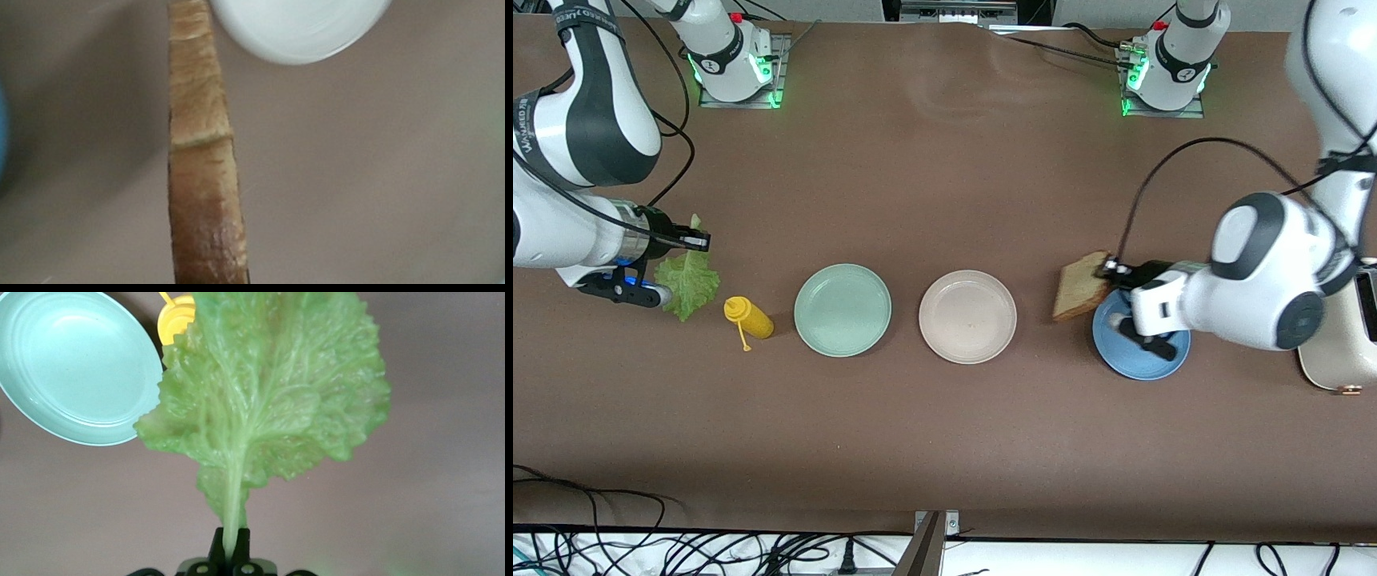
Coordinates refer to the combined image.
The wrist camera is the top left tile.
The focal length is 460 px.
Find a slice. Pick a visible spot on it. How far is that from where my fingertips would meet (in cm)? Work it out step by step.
Where the fingertips would meet: pixel (216, 277), depth ≈ 16.4 cm
Slice: pixel (202, 171), depth ≈ 11.8 cm
Ahead = object depth − fingertip depth = 11.8 − 16.4 = -4.6 cm
Right of the fingertips ≈ 0.0 cm
Down from the fingertips ≈ -4.5 cm
Straight-line distance = √(ahead² + right² + down²) = √((-4.6)² + 0.0² + (-4.5)²) = 6.4 cm
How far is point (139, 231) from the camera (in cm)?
39.0
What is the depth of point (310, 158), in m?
0.47
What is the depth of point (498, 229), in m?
0.80
